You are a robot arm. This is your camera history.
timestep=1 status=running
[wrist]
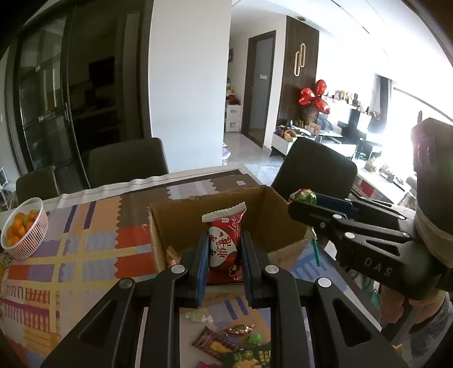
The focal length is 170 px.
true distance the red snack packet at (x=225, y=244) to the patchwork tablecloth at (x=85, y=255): 425 mm
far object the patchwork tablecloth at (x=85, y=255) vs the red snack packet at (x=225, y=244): the patchwork tablecloth
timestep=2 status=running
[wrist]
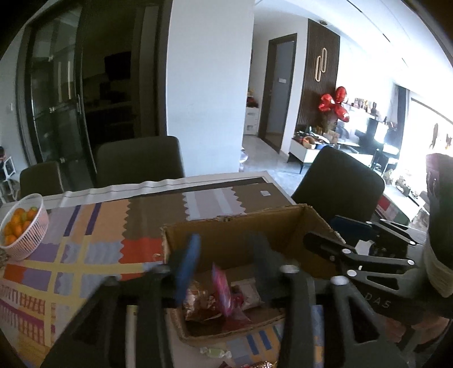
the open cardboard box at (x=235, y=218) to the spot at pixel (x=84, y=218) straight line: 451 mm
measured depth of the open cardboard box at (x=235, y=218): 236 mm
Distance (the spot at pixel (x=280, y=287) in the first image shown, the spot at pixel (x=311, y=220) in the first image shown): 77 mm
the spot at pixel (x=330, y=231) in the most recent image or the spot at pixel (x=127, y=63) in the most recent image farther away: the spot at pixel (x=127, y=63) in the most recent image
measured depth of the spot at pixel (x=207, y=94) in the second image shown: 1092 mm
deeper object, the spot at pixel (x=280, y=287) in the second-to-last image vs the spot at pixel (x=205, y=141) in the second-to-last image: the spot at pixel (x=205, y=141) in the second-to-last image
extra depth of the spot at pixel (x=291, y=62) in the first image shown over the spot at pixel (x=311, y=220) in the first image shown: 1669 mm
